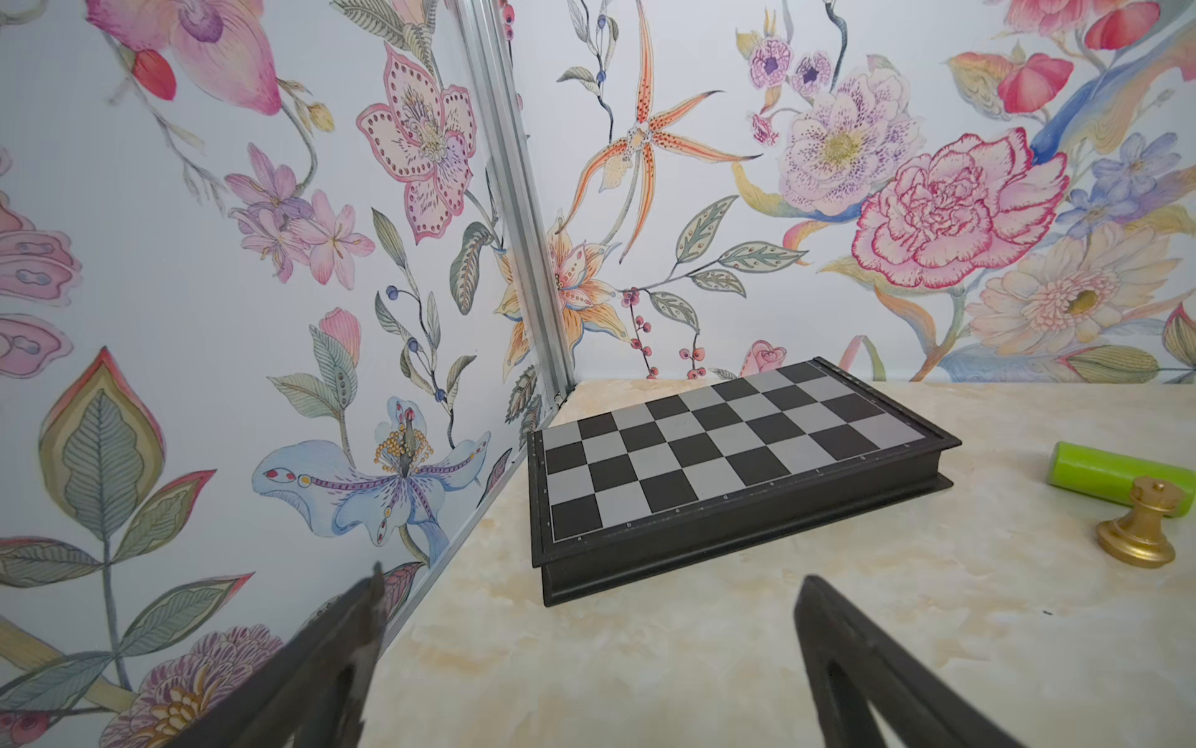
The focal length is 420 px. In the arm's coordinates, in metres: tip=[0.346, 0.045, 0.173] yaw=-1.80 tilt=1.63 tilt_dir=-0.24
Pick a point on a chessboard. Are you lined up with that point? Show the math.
Chessboard: pixel (711, 453)
Spot straight below the gripper: below the image
Gap right in the image ≈ 0.077 m
Gap up in the image ≈ 0.221 m
Image right, in the arm's axes = (cos(yaw), sin(yaw)) = (cos(-1.80), sin(-1.80)) = (-0.227, -0.974)
Image up, in the arm's axes = (-sin(yaw), cos(yaw)) = (0.974, -0.227)
Move = gap right × image right + gap up × image up = 0.077 × (-0.227, -0.974) + 0.221 × (0.974, -0.227) = (0.198, -0.125) m
Goal = tip + move = (0.346, 0.045) + (0.198, -0.125) = (0.544, -0.080) m
Length of the move = √(0.198² + (-0.125)²) = 0.234 m
Lined up (within 0.02 m)? 0.234 ≥ 0.02, so no
